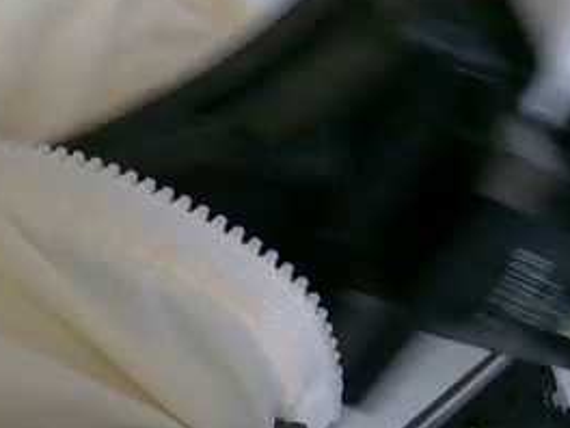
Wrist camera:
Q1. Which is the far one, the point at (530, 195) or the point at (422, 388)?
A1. point at (422, 388)

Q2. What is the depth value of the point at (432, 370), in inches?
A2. 21.0

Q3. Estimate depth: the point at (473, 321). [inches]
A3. 6.8

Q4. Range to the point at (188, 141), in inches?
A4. 6.7

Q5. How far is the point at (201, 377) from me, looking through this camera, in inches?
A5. 5.9

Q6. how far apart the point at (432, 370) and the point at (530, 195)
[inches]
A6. 15.8

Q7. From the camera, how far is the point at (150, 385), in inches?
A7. 6.2

